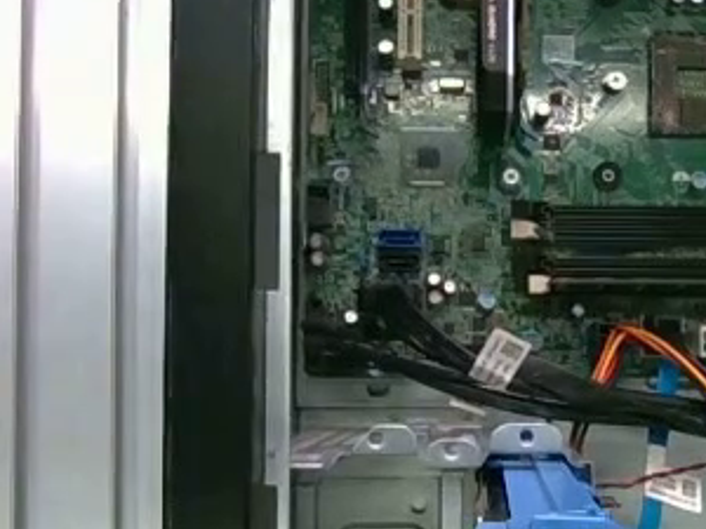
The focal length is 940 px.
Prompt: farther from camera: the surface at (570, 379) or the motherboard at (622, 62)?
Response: the motherboard at (622, 62)

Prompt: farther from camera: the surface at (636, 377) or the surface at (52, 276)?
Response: the surface at (52, 276)

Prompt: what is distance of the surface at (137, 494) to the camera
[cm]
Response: 38.9 cm

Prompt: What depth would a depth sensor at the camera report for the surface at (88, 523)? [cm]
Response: 39.1 cm

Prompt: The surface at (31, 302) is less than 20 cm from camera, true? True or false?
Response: false

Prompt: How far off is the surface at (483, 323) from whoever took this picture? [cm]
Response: 36.2 cm

